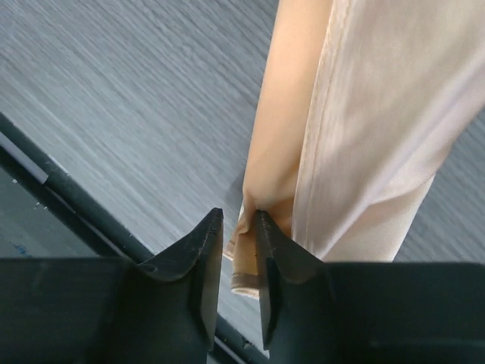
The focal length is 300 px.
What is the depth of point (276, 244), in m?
0.10
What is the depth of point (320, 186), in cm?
12.2
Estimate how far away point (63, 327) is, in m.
0.03
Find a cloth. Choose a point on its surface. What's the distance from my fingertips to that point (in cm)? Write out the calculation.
Where the fingertips would meet: at (238, 217), depth ≈ 14.9 cm
Cloth: at (396, 67), depth ≈ 10.5 cm
Forward = object depth − fingertip depth = 10.5 − 14.9 = -4.4 cm
Right of the fingertips ≈ 5.8 cm
Down from the fingertips ≈ -5.9 cm
Straight-line distance = √(forward² + right² + down²) = √((-4.4)² + 5.8² + (-5.9)²) = 9.4 cm
